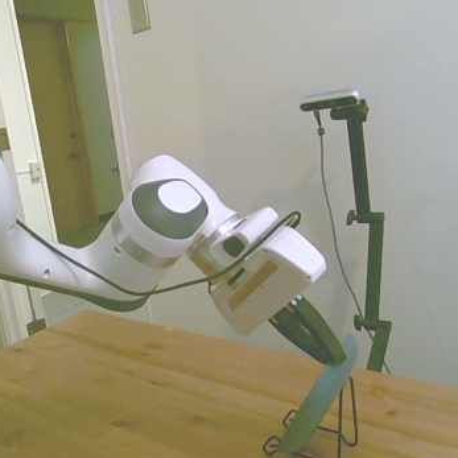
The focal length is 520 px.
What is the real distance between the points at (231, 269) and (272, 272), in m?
0.057
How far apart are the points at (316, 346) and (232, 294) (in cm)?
12.5
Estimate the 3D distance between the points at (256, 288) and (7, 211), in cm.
32.2
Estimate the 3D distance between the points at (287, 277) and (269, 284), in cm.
3.3
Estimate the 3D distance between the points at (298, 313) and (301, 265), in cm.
8.4
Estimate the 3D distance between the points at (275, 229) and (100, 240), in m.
0.208
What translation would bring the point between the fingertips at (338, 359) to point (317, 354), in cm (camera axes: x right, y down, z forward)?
-2.5, -0.6, 0.4
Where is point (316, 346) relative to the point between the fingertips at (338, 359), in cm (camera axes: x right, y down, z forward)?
-2.6, -1.5, 0.6
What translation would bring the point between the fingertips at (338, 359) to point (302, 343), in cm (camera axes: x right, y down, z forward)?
-4.1, -1.7, 1.3
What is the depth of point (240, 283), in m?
0.672
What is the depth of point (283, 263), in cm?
59.1
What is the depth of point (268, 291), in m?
0.638
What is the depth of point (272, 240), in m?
0.588
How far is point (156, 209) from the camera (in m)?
0.570
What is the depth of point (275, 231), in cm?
60.1
